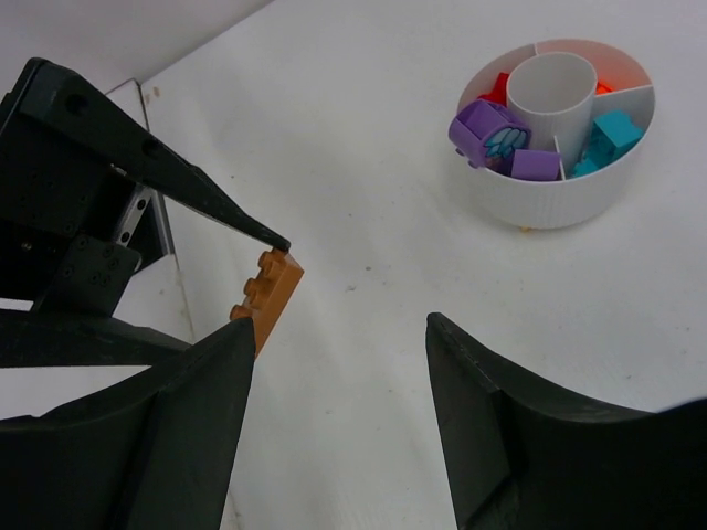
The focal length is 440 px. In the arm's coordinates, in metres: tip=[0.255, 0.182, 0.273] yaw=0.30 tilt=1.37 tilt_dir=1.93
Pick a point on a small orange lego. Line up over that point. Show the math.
Small orange lego: at (268, 292)
Where the gripper would land: (437, 427)
Error right in the image ≈ -0.049 m
Error up in the image ≈ 0.035 m
Image right, in the arm's axes = (cos(yaw), sin(yaw)) = (cos(0.30), sin(0.30)) = (0.955, 0.296)
Image up, in the arm's axes = (-sin(yaw), cos(yaw)) = (-0.296, 0.955)
Move = error right · image right + error up · image up = -0.049 · (0.955, 0.296) + 0.035 · (-0.296, 0.955) = (-0.057, 0.019) m
New position = tip + move = (0.255, 0.182) + (-0.057, 0.019) = (0.198, 0.201) m
Length of the move = √((-0.057)² + 0.019²) = 0.060 m
Lined up to begin with (within 0.02 m)? 0.060 ≥ 0.02, so no
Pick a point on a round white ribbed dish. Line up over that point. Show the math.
Round white ribbed dish: at (560, 203)
Where the gripper would land: (437, 427)
Error right in the image ≈ 0.119 m
Error up in the image ≈ 0.149 m
Image right, in the arm's axes = (cos(yaw), sin(yaw)) = (cos(0.30), sin(0.30)) = (0.955, 0.296)
Image up, in the arm's axes = (-sin(yaw), cos(yaw)) = (-0.296, 0.955)
Move = error right · image right + error up · image up = 0.119 · (0.955, 0.296) + 0.149 · (-0.296, 0.955) = (0.070, 0.178) m
New position = tip + move = (0.255, 0.182) + (0.070, 0.178) = (0.325, 0.360) m
Length of the move = √(0.070² + 0.178²) = 0.191 m
Lined up to begin with (within 0.02 m)? 0.191 ≥ 0.02, so no
